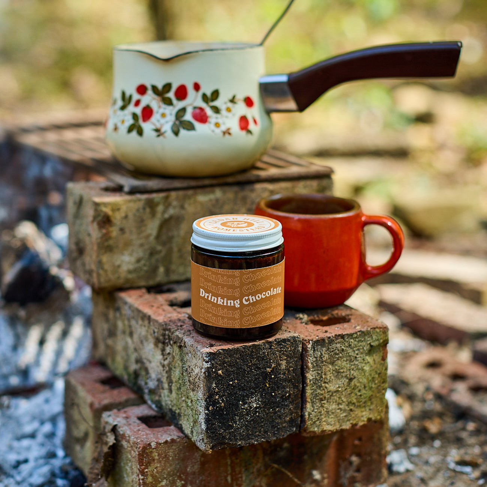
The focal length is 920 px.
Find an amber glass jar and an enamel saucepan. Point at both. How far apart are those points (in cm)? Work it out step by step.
Amber glass jar: at (238, 276), depth ≈ 67.4 cm
Enamel saucepan: at (230, 99), depth ≈ 81.4 cm
Difference in the image plane ≈ 15.1 cm
Depth difference = 81.4 - 67.4 = 14.0 cm
Straight-line distance = √(difference in the image plane² + depth difference²) = √(15.1² + 14.0²) = 20.6 cm
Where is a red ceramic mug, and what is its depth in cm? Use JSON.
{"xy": [326, 247], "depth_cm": 75.2}
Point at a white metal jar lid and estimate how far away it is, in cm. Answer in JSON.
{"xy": [236, 233], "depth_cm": 67.4}
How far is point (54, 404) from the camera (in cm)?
95.7
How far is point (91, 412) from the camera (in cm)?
81.5
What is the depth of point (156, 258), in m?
0.83
